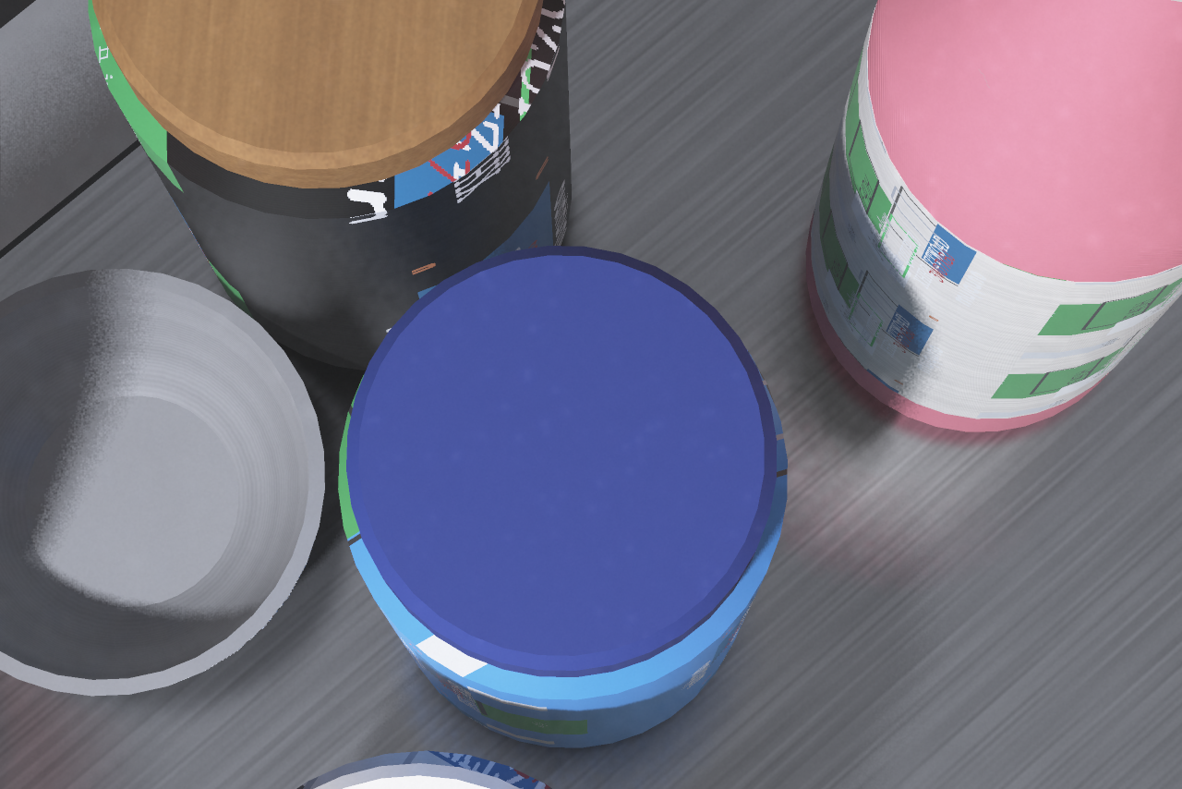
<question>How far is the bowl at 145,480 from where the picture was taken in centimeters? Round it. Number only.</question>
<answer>56</answer>
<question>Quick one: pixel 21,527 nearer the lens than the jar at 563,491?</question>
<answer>No</answer>
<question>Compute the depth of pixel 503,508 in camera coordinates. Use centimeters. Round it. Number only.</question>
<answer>42</answer>
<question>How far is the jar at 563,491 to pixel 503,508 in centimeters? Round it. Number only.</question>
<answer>1</answer>
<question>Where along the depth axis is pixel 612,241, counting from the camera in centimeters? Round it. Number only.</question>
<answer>57</answer>
